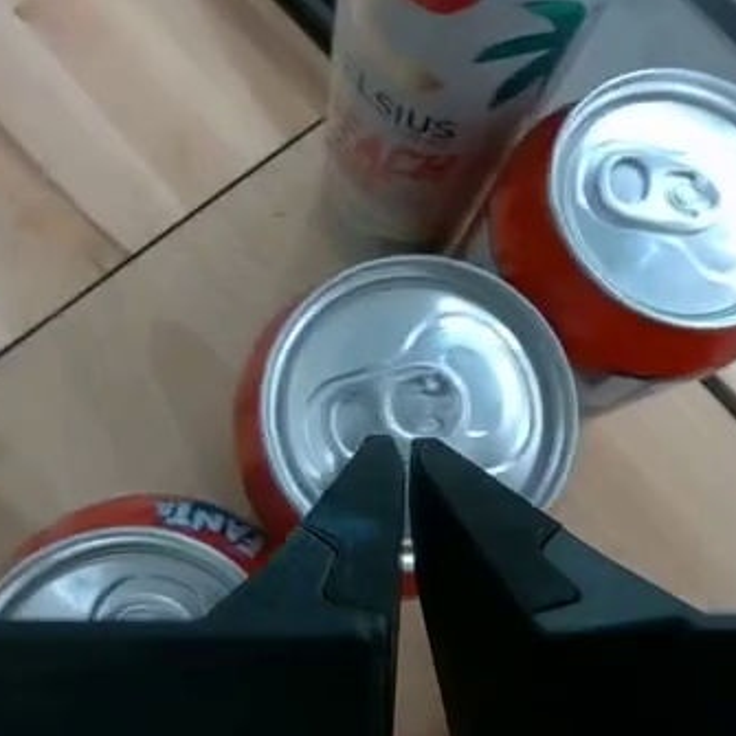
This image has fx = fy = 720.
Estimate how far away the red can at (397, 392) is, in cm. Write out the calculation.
Actual size ≈ 5.9 cm
Endpoints: (235, 418), (567, 366)
Size in pixels = sqrt((567 - 235)^2 + (418 - 366)^2) = 336 px
Depth = focal length * actual size / size in pixels = 720 * 5.9 / 336 = 12.6 cm
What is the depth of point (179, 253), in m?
0.252
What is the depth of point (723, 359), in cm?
13.8
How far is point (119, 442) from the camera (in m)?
0.234
